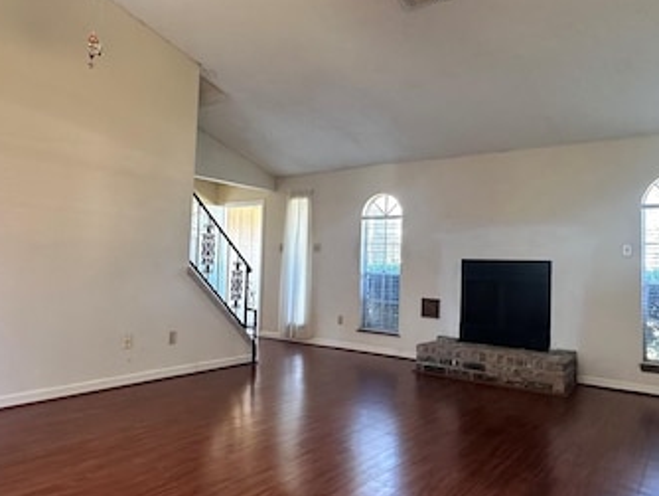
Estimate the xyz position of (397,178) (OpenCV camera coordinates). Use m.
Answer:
(0.95, -0.99, 7.28)

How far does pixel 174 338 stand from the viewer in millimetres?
5343

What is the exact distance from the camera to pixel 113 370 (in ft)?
15.6

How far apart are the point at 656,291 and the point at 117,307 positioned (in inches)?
214

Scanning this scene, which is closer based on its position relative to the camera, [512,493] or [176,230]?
[512,493]

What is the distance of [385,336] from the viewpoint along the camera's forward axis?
7.28 m

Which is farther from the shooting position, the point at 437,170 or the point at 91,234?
the point at 437,170

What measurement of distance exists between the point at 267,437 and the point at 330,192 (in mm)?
4963

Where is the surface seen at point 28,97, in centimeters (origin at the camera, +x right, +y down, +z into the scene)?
(-246, -122, 410)

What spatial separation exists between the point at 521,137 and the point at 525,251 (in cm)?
134

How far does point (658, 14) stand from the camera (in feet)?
12.0

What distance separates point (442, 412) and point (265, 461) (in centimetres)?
187

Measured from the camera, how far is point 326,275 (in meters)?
7.97

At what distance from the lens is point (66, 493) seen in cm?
260

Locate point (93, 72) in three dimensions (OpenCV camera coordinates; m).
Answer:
(-2.14, -1.59, 4.55)

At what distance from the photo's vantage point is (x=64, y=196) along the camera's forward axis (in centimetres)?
434

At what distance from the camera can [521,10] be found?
3.85 m

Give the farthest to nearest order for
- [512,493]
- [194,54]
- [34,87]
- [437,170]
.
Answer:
[437,170], [194,54], [34,87], [512,493]

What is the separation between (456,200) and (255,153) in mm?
3125

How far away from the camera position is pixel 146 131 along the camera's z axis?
5.01m

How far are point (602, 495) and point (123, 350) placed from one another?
4.01m

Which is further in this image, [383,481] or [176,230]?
[176,230]

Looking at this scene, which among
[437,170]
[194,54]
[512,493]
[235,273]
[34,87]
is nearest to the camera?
[512,493]
